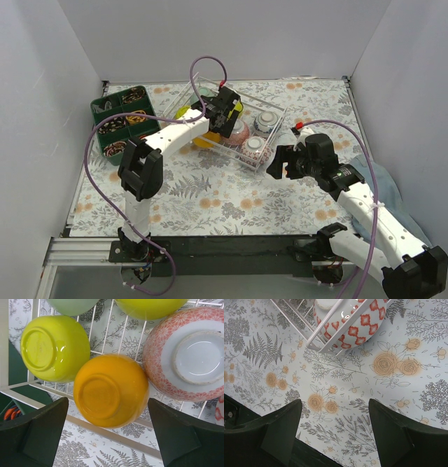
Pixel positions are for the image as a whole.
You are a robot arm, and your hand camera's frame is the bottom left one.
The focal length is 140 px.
| which farther the pink-patterned bowl at x=188, y=362 vs the orange bowl at x=110, y=391 | the orange bowl |
| the lime-yellow bowl at x=54, y=347 physical width | 101 millimeters |
| the lime-yellow bowl at x=54, y=347 camera depth | 179 millimeters |
